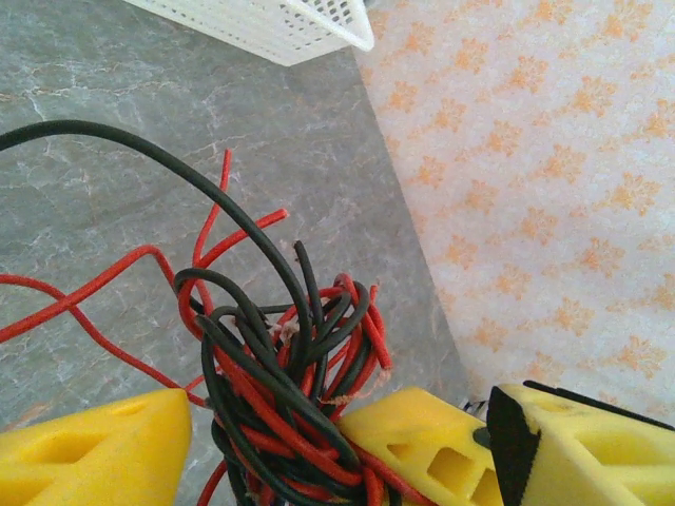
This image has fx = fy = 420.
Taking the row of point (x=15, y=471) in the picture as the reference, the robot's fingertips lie above it.
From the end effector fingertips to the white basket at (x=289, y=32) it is 40.1 centimeters.
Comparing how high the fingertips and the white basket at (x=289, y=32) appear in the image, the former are lower.
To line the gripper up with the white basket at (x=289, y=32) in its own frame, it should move 4.9 centimeters to the left and 9.2 centimeters up.
